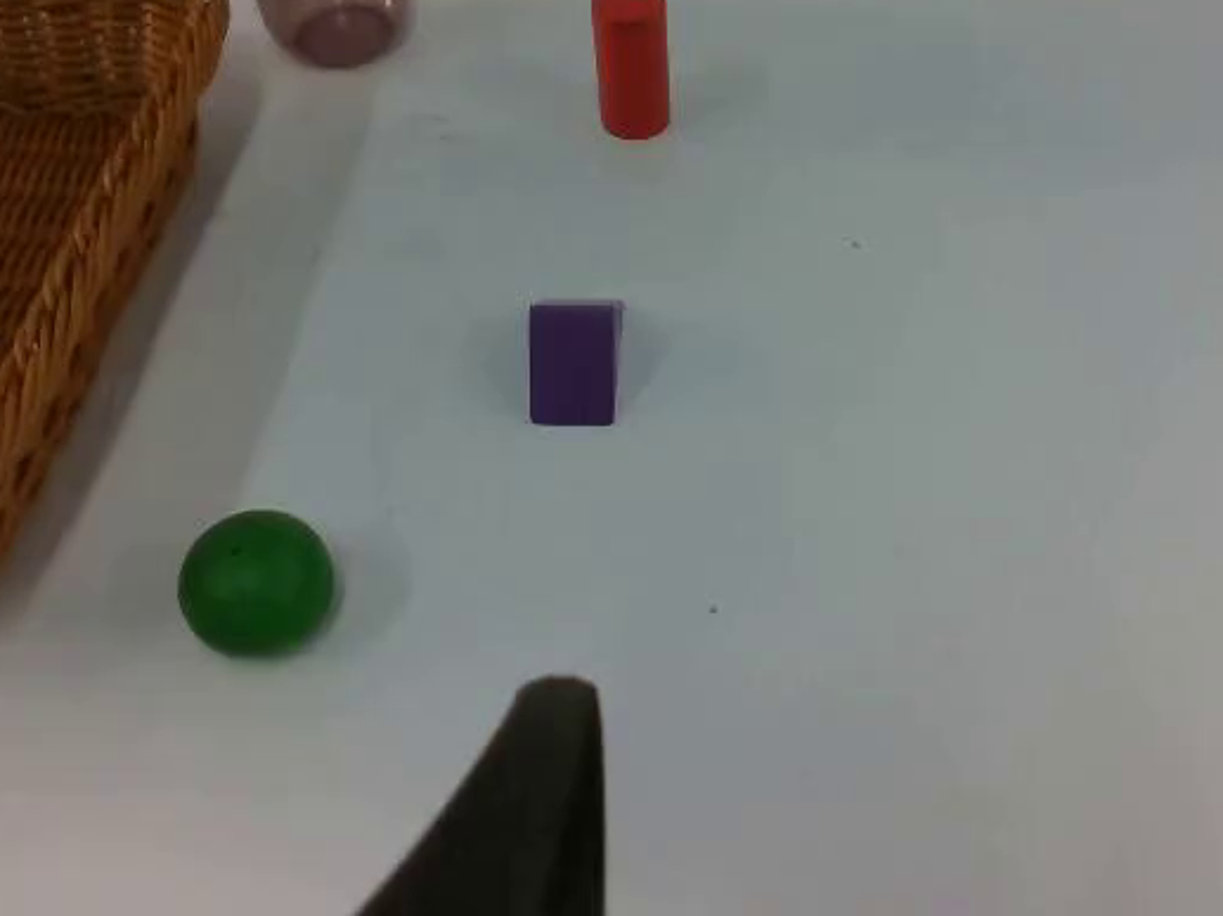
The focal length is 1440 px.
**Question:** In a left-to-right scan of the image, is the green ball met before or after the midpoint?
**Answer:** before

**Question:** Does dragging the green ball rightward take it away from the middle of the image?
**Answer:** no

